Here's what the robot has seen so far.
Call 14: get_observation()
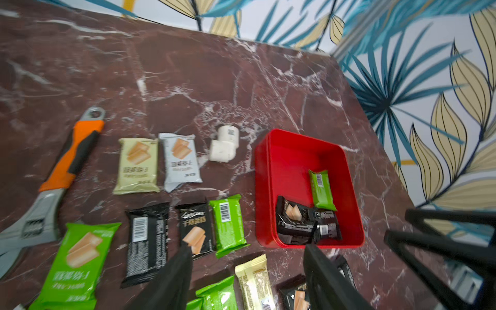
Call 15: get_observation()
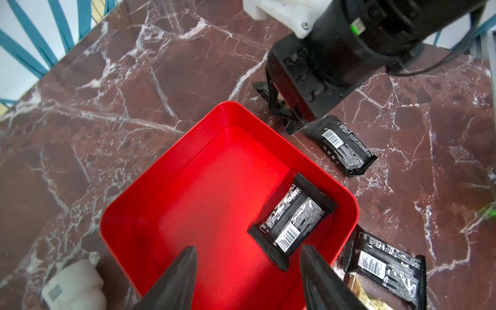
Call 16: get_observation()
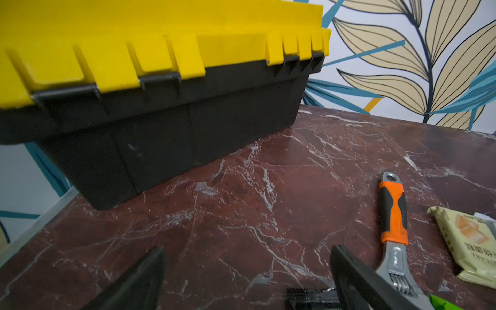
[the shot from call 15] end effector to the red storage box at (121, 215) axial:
3 inches
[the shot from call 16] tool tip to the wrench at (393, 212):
8 inches
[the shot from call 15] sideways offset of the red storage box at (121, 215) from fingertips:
left by 5 inches
